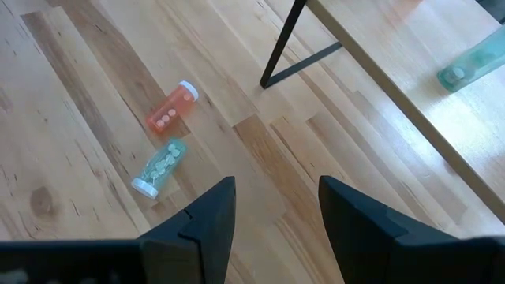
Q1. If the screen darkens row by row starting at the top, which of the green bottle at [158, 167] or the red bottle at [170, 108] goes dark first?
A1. the red bottle

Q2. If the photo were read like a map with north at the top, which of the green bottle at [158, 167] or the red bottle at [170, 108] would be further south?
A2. the green bottle

